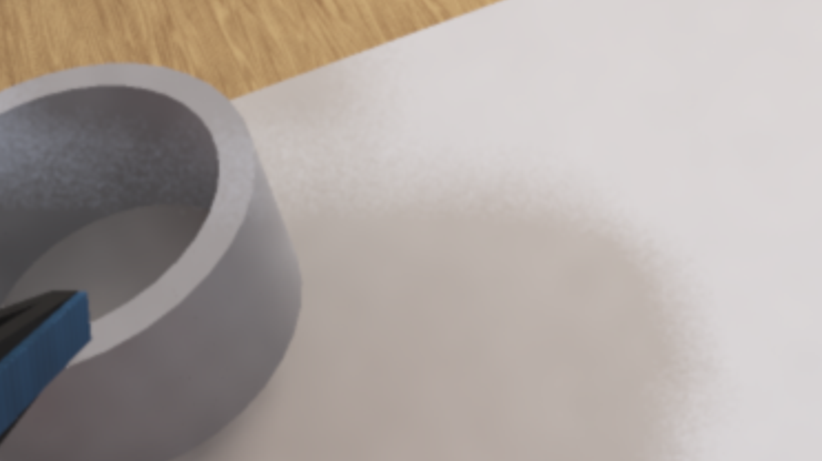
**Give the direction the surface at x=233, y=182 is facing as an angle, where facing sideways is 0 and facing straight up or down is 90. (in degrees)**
90 degrees

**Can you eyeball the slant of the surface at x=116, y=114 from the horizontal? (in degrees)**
90 degrees

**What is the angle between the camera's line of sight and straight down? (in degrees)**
39 degrees

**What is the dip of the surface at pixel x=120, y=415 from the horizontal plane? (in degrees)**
90 degrees

